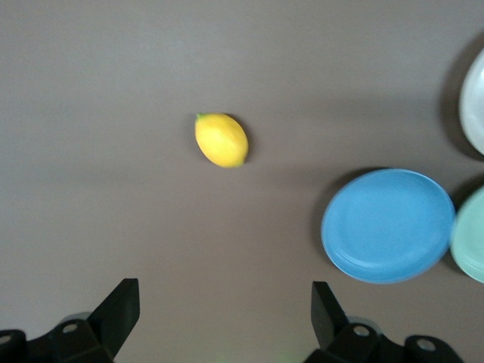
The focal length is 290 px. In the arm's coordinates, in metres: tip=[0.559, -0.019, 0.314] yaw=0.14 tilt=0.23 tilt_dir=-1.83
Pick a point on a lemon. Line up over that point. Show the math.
Lemon: pixel (221, 138)
Spot straight below the gripper: (255, 164)
Gap right in the picture ~ -0.043 m
Gap up in the picture ~ 0.051 m
Picture right, in the arm's axes = (cos(yaw), sin(yaw)) = (cos(0.14), sin(0.14)) = (0.990, 0.140)
Picture up, in the arm's axes = (-sin(yaw), cos(yaw)) = (-0.140, 0.990)
Move = gap right * picture right + gap up * picture up = -0.043 * (0.990, 0.140) + 0.051 * (-0.140, 0.990) = (-0.050, 0.044) m
New position = tip + move = (0.559, -0.019) + (-0.050, 0.044) = (0.509, 0.025) m
Distance to move = sqrt((-0.050)**2 + 0.044**2) = 0.067 m
Lined up before moving (within 0.02 m)? 0.067 >= 0.02, so no
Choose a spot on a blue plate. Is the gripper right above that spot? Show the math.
Blue plate: pixel (387, 224)
Spot straight below the gripper: (255, 164)
Gap right in the picture ~ 0.212 m
Gap up in the picture ~ -0.098 m
Picture right, in the arm's axes = (cos(yaw), sin(yaw)) = (cos(0.14), sin(0.14)) = (0.990, 0.140)
Picture up, in the arm's axes = (-sin(yaw), cos(yaw)) = (-0.140, 0.990)
Move = gap right * picture right + gap up * picture up = 0.212 * (0.990, 0.140) + (-0.098) * (-0.140, 0.990) = (0.224, -0.067) m
New position = tip + move = (0.559, -0.019) + (0.224, -0.067) = (0.783, -0.086) m
Distance to move = sqrt(0.224**2 + (-0.067)**2) = 0.234 m
Lined up (within 0.02 m)? 0.234 >= 0.02, so no
